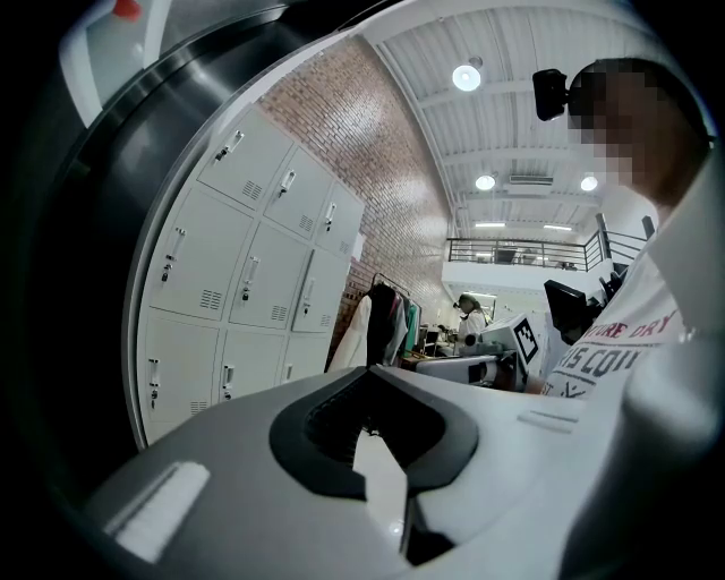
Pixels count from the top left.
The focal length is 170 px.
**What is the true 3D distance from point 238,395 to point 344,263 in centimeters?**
Approx. 89.4 centimetres

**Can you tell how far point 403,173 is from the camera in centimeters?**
Approx. 259.5 centimetres

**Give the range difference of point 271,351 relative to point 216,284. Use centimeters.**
Approx. 19.3 centimetres

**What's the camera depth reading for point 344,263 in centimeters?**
Approx. 104.9 centimetres

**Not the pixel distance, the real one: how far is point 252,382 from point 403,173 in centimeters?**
Approx. 332.7 centimetres

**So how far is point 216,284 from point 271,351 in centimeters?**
Approx. 37.7 centimetres

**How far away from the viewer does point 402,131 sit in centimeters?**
Approx. 248.4 centimetres

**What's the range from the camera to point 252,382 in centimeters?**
Approx. 62.6 centimetres

